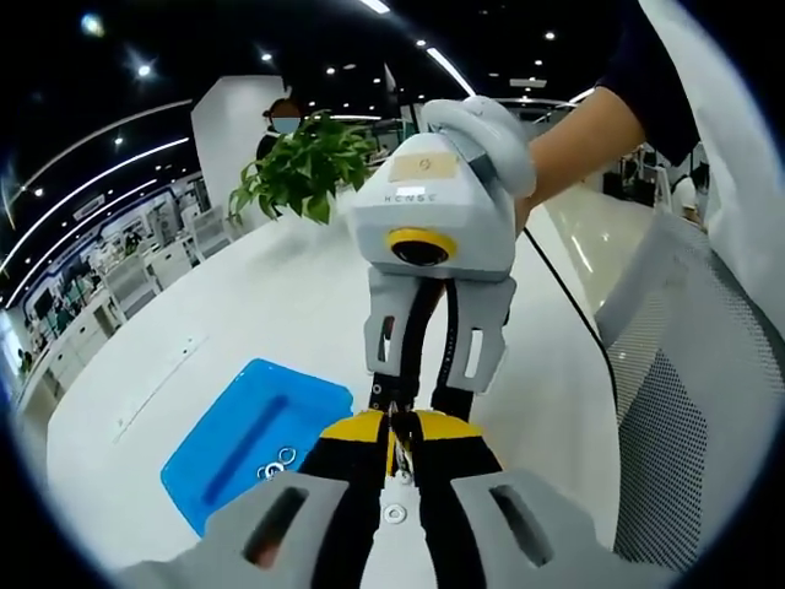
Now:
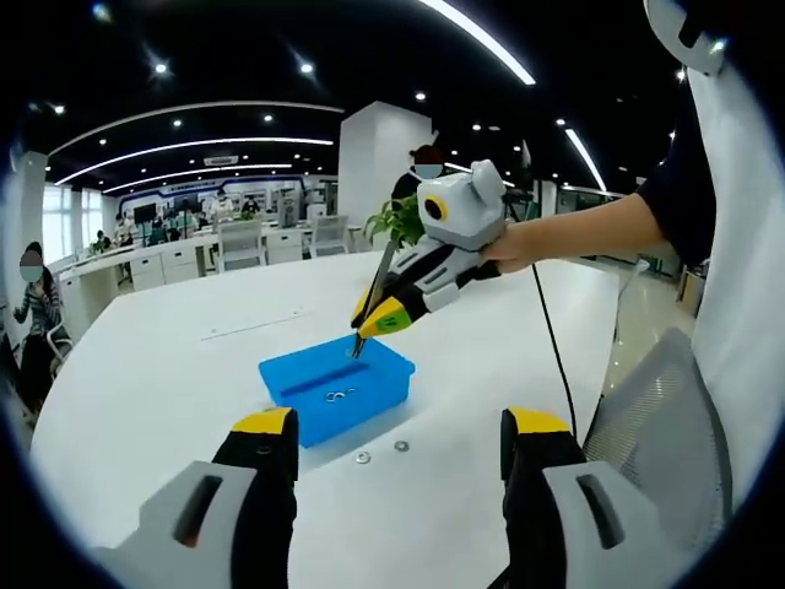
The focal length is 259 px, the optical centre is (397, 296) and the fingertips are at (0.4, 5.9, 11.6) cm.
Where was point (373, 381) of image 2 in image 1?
[303, 423]
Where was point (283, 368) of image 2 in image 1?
[187, 463]
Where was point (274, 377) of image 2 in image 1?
[182, 483]
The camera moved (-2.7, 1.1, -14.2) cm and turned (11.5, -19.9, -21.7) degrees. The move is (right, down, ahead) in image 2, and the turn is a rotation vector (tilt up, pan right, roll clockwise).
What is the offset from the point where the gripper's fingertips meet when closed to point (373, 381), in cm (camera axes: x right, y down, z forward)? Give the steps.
In image 1: (303, 423)
Lens distortion: large, but it mostly cancels out here
With the camera's turn undone = (303, 423) rotated by (-11.5, 19.9, 21.7) degrees = (341, 448)
Disparity in y = 448 − 381 = 67 px
Pixels from centre = 448 − 296 = 152 px
Depth = (focal length × move down − pixels from centre × move ahead) / disparity = (259 × 1.1 − 152 × (-14.2)) / 67 = (284.9 − (-2158.4)) / 67 = 2443.3 / 67 = 36.5 cm
Right of the camera ≈ -3.5 cm
Down from the camera ≈ 12.4 cm
From the fingertips = (right, down, depth) − fingertips = (-3.5, 12.4, 36.5) − (0.4, 5.9, 11.6) = (-3.9, 6.5, 24.9) cm
Between the fingers? no
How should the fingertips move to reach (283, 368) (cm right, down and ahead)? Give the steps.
In image 1: (187, 463)
Lens distortion: too large to triangulate
Depth ≈ 31.2 cm
Right of the camera ≈ -15.1 cm
Down from the camera ≈ 9.7 cm
From the fingertips = (right, down, depth) − fingertips = (-15.1, 9.7, 31.2) − (0.4, 5.9, 11.6) = (-15.5, 3.8, 19.6) cm
Between the fingers? no
